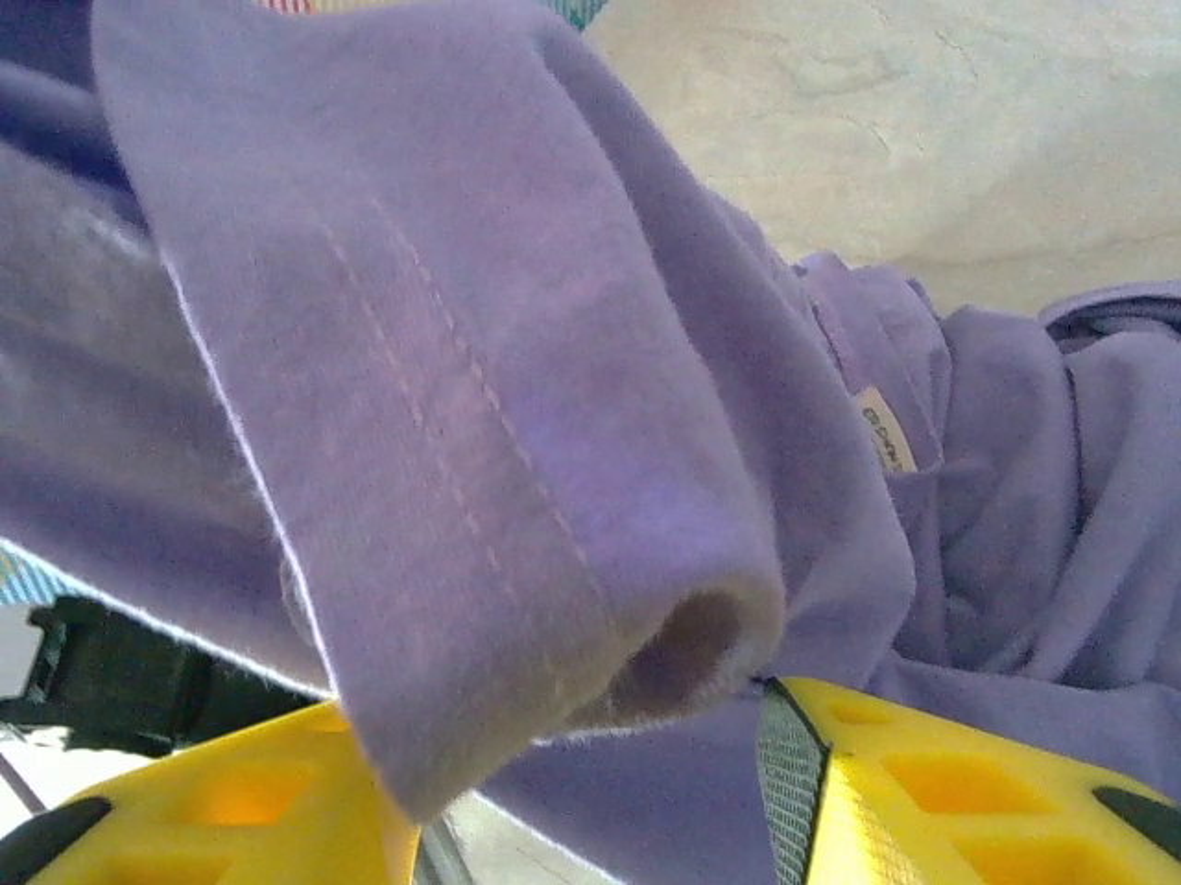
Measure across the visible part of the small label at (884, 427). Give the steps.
True size ≈ 3.3 cm
Opposite edges: (868, 387), (903, 473)
Apparent size = √((903 − 868)² + (473 − 387)²) = 93 px
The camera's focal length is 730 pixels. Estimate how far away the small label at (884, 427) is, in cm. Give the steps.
Depth = focal length × true size ÷ apparent size = 730 × 3.3 ÷ 93 = 25.9 cm
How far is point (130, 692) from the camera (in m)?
0.365
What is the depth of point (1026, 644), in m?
0.211
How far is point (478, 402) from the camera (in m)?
0.062
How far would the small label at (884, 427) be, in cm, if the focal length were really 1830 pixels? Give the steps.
Depth = focal length × true size ÷ apparent size = 1830 × 3.3 ÷ 93 = 64.9 cm
